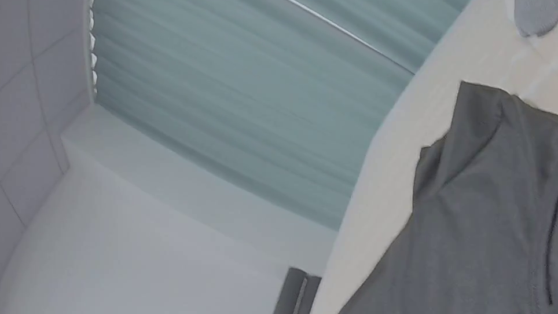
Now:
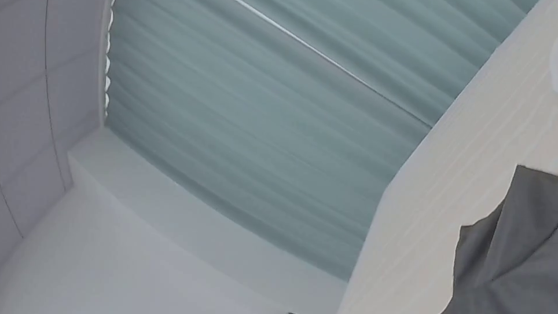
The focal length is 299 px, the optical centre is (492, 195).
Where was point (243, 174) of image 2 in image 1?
[236, 134]
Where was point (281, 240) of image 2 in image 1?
[277, 197]
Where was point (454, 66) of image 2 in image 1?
[439, 13]
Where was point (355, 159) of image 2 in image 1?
[343, 110]
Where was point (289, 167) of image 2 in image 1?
[280, 123]
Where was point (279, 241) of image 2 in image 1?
[275, 198]
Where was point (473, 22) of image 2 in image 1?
out of view
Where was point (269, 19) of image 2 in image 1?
out of view
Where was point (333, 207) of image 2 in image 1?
[326, 159]
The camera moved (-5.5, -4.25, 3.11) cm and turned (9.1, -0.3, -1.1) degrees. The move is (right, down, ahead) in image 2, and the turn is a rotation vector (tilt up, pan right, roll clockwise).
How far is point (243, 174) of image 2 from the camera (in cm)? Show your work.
In image 1: (236, 134)
Lens distortion: too large to triangulate
Depth ≈ 168.4 cm
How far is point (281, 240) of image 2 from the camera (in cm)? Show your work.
In image 1: (277, 197)
Lens distortion: too large to triangulate
Depth ≈ 205.7 cm
